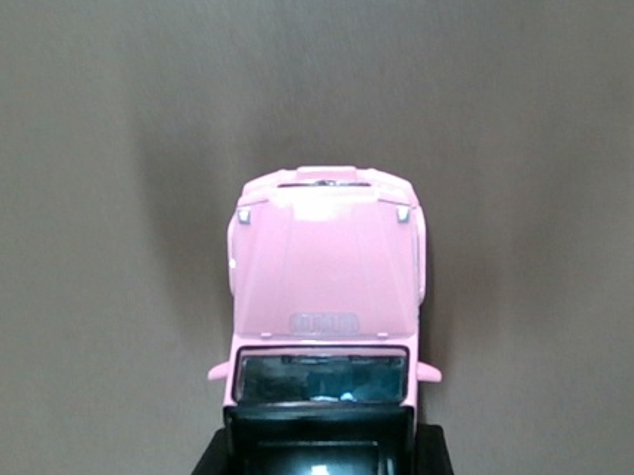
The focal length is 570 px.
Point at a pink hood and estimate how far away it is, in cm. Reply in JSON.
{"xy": [328, 280], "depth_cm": 13.9}
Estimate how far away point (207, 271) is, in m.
0.16
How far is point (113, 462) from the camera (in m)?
0.17
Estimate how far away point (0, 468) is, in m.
0.17
